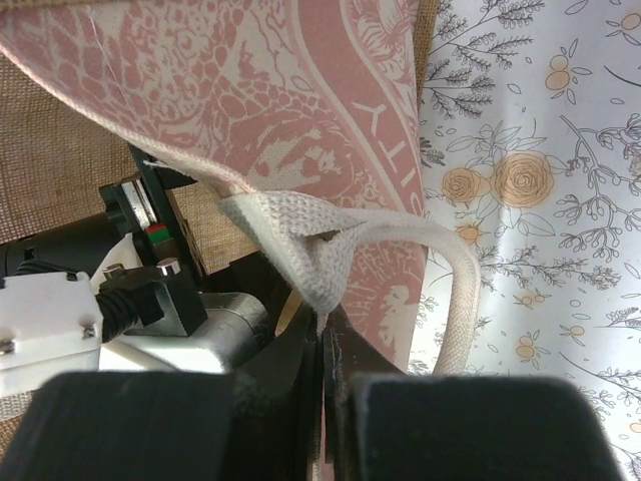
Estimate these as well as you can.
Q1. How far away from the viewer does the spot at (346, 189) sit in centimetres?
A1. approximately 17.3 centimetres

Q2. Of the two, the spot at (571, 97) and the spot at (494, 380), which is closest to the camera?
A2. the spot at (494, 380)

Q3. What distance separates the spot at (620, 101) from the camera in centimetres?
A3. approximately 23.1 centimetres

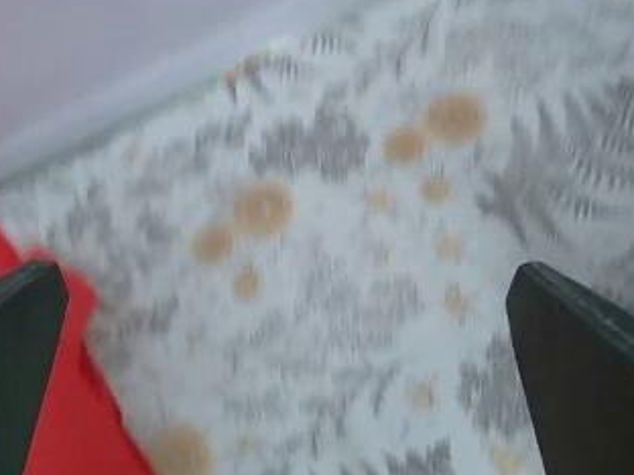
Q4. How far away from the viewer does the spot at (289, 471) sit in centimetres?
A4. approximately 47.6 centimetres

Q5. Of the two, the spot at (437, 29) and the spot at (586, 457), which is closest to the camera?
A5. the spot at (586, 457)

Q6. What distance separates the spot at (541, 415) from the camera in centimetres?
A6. approximately 13.6 centimetres

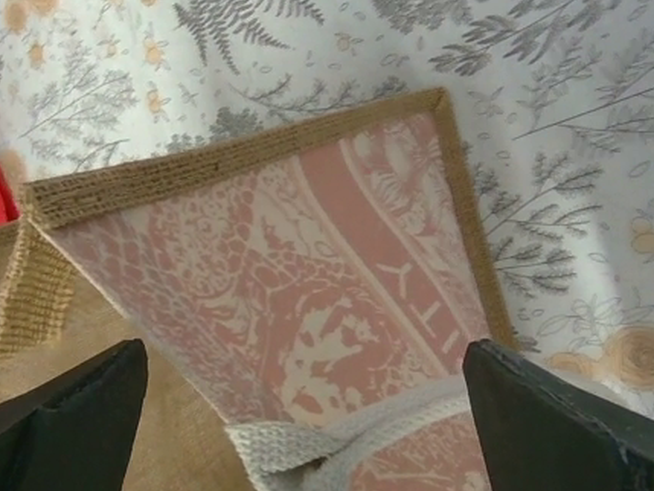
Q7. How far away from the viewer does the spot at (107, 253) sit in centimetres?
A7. approximately 14.6 centimetres

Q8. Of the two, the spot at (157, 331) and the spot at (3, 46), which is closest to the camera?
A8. the spot at (157, 331)

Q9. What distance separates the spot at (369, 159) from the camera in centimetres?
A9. approximately 27.6 centimetres

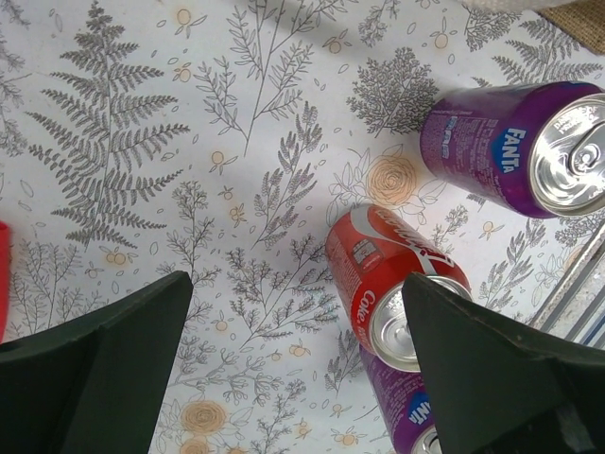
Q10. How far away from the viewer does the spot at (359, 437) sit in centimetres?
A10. approximately 35.1 centimetres

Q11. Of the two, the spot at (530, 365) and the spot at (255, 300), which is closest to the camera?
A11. the spot at (530, 365)

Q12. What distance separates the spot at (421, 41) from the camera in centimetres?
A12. approximately 24.4 centimetres

